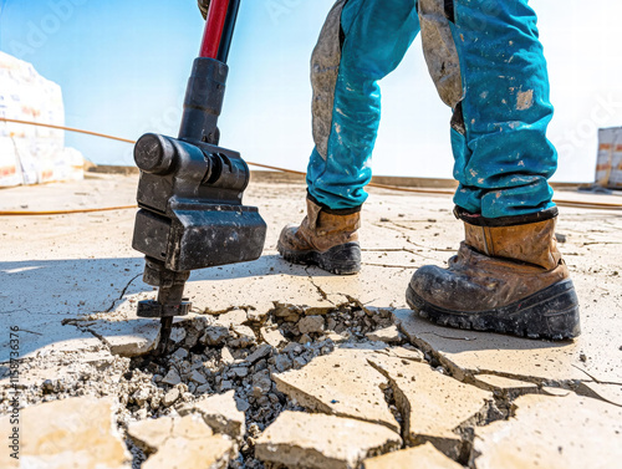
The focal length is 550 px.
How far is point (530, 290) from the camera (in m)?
0.93
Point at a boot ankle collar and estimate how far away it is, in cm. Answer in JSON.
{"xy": [505, 219], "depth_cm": 91.3}
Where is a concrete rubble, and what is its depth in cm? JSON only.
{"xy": [433, 403], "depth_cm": 73.5}
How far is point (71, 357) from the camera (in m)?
0.81
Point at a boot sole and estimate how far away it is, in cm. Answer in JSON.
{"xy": [514, 316], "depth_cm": 93.2}
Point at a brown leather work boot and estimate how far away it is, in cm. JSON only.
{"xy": [501, 280], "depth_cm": 93.3}
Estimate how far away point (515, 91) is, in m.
0.88
